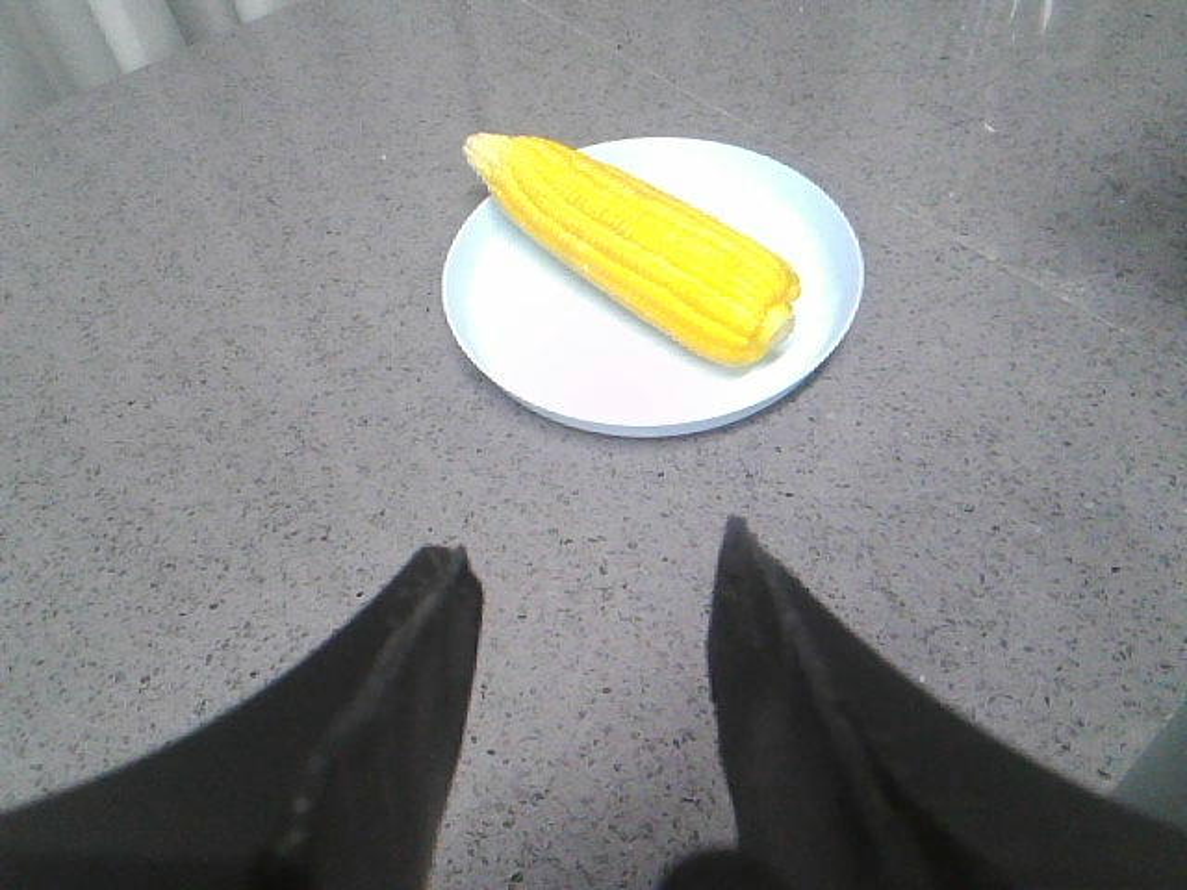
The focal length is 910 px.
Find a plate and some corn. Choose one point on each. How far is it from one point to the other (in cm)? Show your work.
Plate: pixel (538, 329), depth ≈ 40.4 cm
Corn: pixel (701, 282), depth ≈ 35.8 cm
Gap across the image ≈ 6.9 cm
Depth gap = 40.4 - 35.8 = 4.6 cm
Distance = √(gap across the image² + depth gap²) = √(6.9² + 4.6²) = 8.3 cm
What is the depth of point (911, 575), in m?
0.32
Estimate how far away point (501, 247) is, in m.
0.43
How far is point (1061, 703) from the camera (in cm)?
28.7
